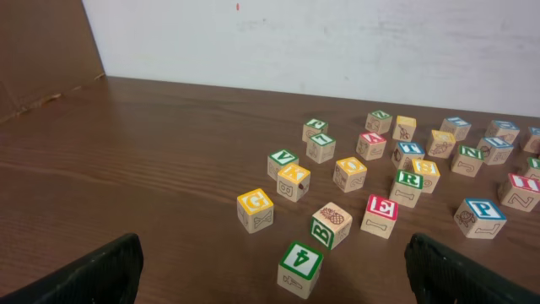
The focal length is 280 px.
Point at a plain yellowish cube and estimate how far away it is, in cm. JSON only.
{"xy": [351, 170], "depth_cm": 33.7}
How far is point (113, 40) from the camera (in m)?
0.63
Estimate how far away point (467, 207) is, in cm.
29.1
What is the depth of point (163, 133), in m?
0.46
